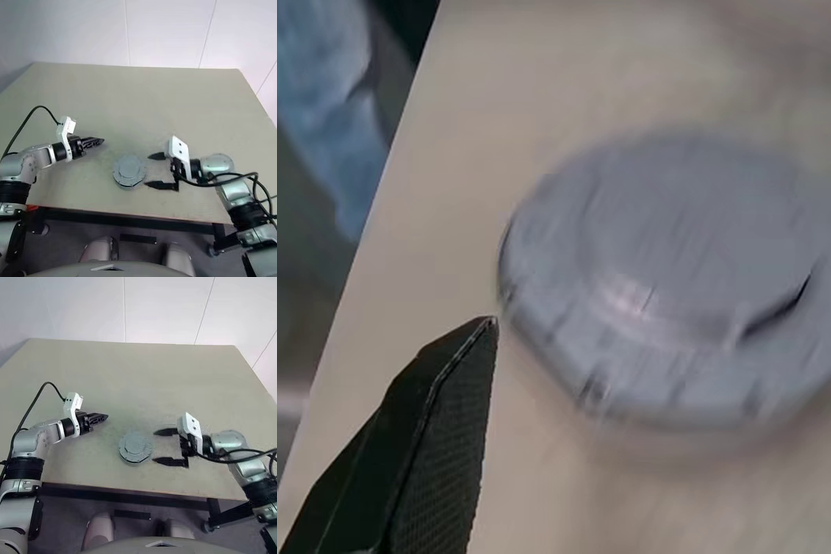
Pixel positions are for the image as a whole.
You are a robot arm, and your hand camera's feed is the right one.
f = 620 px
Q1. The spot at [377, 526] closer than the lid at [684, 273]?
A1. Yes.

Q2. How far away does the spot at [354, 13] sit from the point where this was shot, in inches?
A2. 29.7

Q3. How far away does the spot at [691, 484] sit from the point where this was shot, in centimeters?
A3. 13.4

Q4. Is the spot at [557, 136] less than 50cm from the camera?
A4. Yes.

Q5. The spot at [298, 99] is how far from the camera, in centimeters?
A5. 82.4

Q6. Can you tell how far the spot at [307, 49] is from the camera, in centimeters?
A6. 77.6

